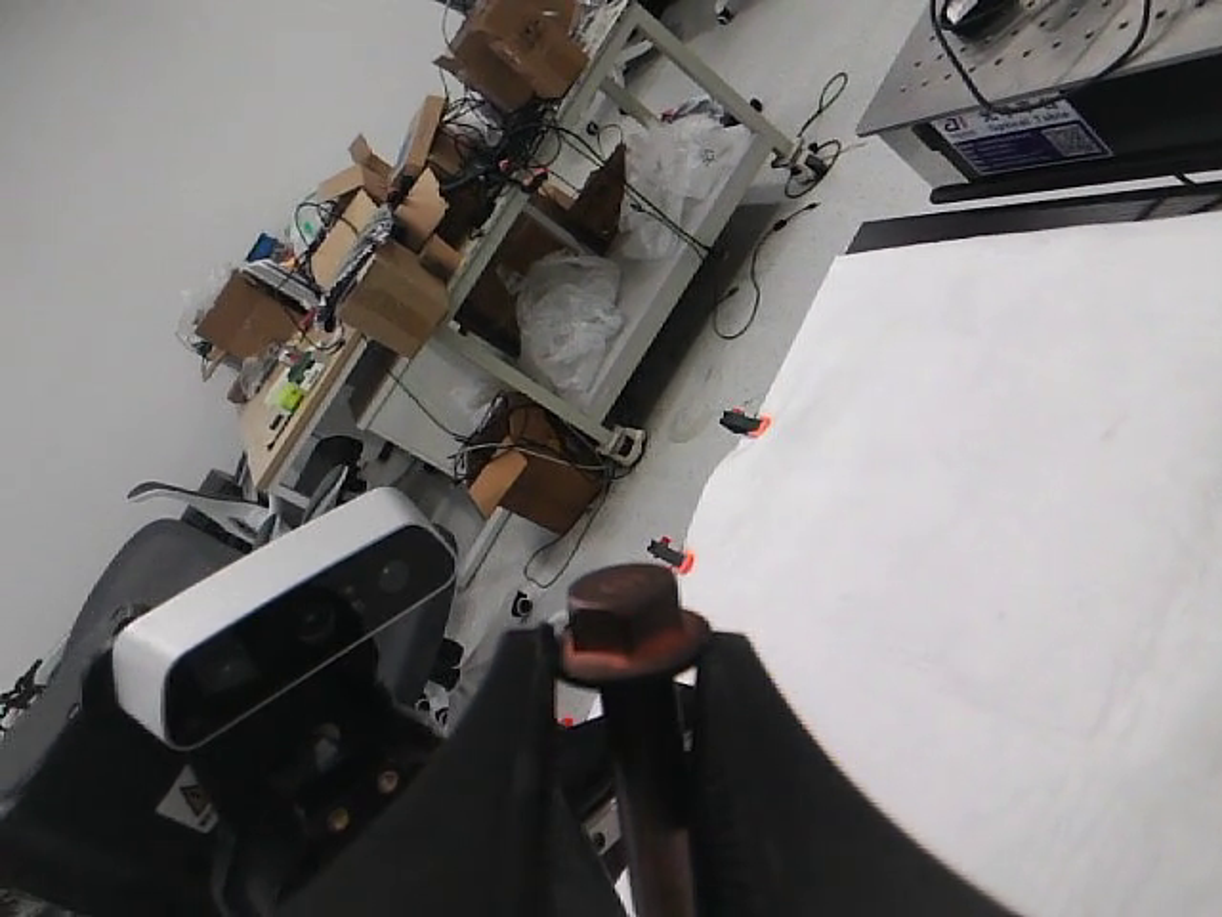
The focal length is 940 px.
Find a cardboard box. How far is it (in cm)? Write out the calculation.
Location: (396, 304)
Opposite edges: (362, 276), (436, 327)
Size in the image = √((436 − 362)² + (327 − 276)²) = 90 px
True size ≈ 21.1 cm
Distance from the camera = focal length × true size ÷ size in the image = 940 × 21.1 ÷ 90 = 220.4 cm
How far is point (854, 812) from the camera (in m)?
0.078
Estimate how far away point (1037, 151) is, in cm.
67.4
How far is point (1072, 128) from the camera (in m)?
0.627
